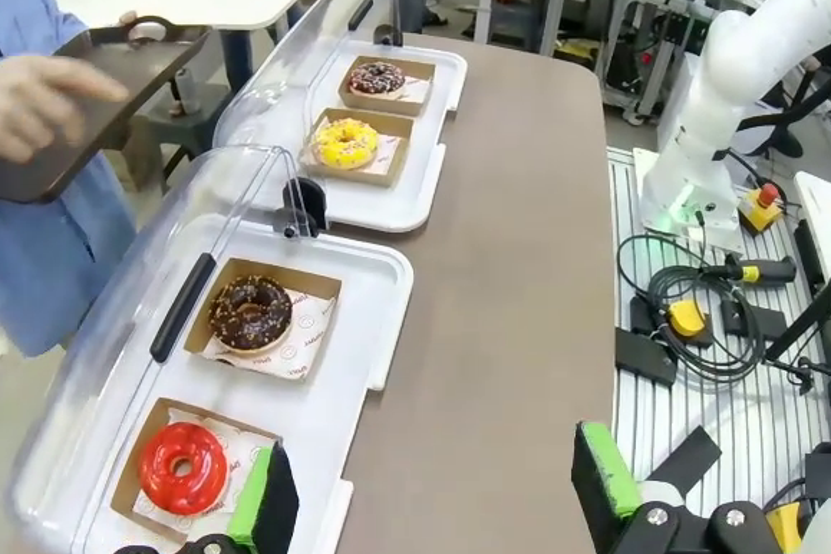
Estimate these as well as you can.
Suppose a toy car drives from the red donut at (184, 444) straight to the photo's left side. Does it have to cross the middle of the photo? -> no
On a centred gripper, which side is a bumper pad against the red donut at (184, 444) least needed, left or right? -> right
